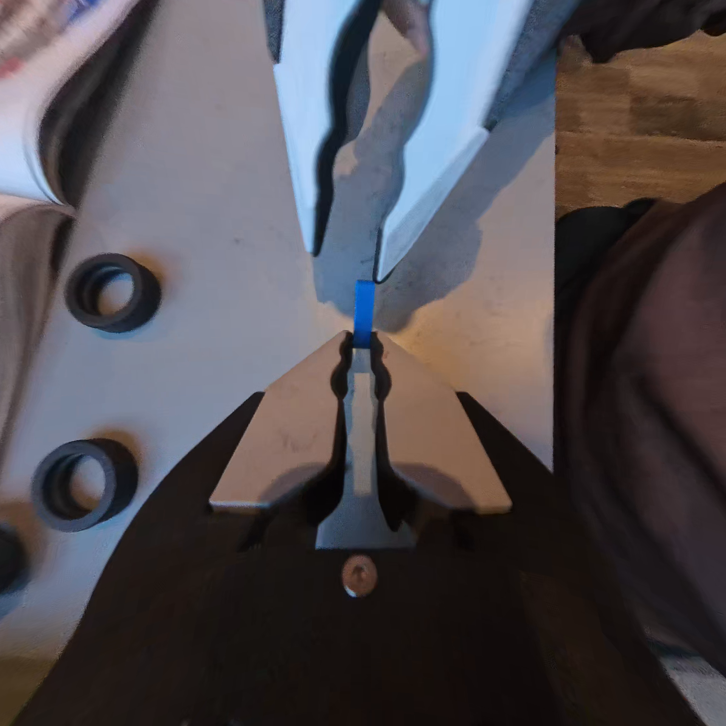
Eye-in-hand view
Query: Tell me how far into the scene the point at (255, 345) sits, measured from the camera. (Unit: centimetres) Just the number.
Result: 17.1
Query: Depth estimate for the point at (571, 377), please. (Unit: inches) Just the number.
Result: 8.2
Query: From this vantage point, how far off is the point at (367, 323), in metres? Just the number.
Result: 0.139
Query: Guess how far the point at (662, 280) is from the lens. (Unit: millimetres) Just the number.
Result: 167
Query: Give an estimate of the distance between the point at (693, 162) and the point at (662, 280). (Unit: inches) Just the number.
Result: 49.1
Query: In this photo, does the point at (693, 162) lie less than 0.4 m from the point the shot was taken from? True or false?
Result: False
